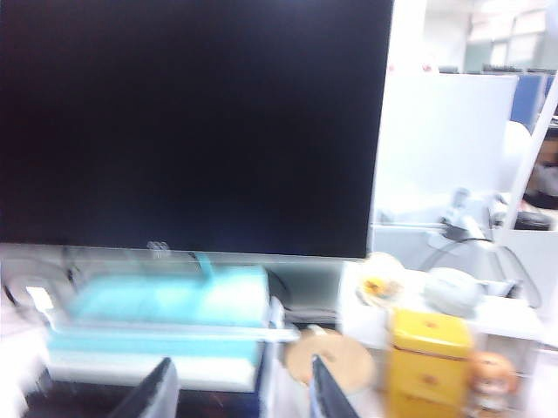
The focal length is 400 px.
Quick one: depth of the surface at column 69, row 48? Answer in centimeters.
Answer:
44.1
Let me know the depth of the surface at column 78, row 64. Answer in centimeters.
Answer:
44.6
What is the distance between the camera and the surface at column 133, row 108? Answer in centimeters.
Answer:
45.8
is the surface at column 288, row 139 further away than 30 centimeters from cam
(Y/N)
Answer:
Y
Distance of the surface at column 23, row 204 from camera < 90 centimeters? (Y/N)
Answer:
Y
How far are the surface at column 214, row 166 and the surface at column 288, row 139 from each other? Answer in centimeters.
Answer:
9.4
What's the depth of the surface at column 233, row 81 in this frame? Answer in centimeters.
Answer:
44.5
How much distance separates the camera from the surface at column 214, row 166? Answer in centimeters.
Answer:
47.6
